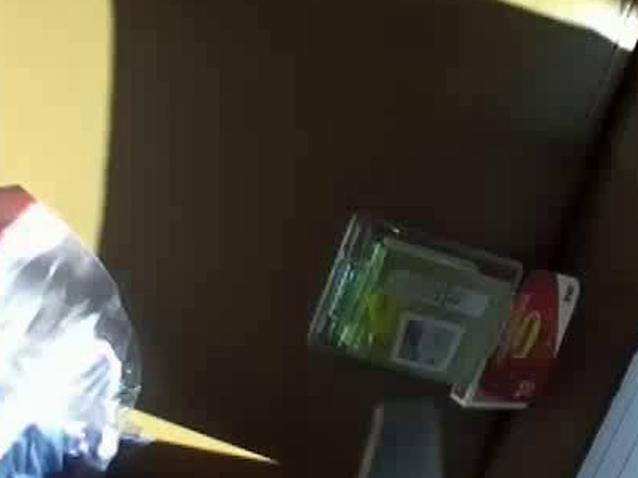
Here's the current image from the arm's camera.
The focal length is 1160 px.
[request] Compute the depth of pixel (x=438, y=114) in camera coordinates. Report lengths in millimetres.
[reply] approx. 760 millimetres
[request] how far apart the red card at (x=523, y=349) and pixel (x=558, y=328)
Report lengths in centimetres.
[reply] approx. 2.9 centimetres
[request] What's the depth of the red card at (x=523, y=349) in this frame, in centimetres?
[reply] approx. 80.3 centimetres
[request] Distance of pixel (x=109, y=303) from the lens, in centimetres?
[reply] approx. 75.9 centimetres
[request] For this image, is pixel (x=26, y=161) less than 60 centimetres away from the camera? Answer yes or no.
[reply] no
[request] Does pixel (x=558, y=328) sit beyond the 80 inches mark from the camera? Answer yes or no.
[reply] no
